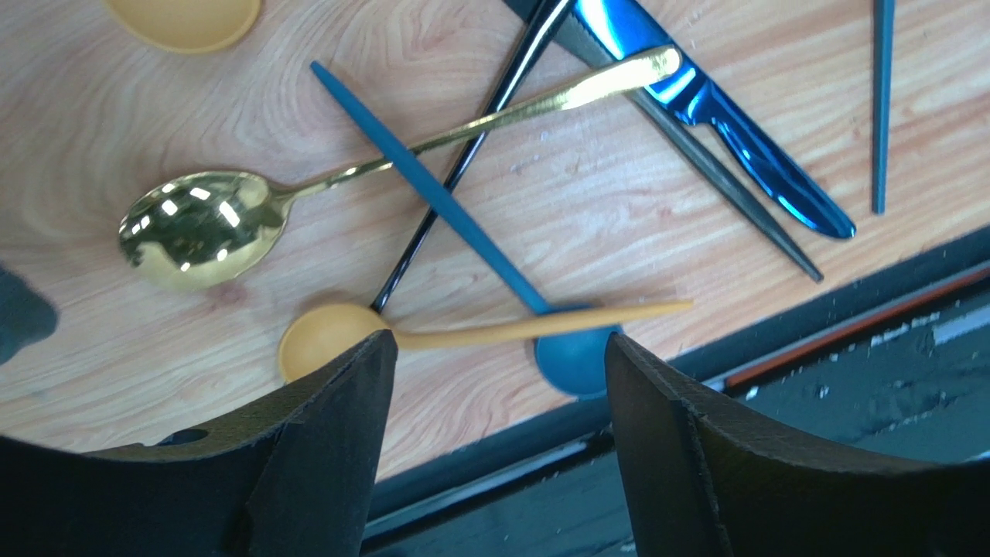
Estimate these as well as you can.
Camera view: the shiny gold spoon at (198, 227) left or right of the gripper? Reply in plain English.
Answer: Relative to the gripper, the shiny gold spoon at (198, 227) is on the left.
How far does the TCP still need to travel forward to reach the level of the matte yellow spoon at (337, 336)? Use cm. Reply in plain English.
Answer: Looking down the gripper's axis, the fingertips are behind the matte yellow spoon at (337, 336) by 3.1 cm.
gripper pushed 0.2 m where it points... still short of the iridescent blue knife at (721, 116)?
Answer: no
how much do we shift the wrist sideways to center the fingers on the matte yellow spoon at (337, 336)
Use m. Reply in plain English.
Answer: The lateral offset of the matte yellow spoon at (337, 336) from the gripper fingertips is 0.066 m left.
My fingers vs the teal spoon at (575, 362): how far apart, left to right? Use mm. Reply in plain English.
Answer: The lateral shift required before the jaws line up with the teal spoon at (575, 362) is 34 mm right.
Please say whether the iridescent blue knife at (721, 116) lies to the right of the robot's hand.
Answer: yes
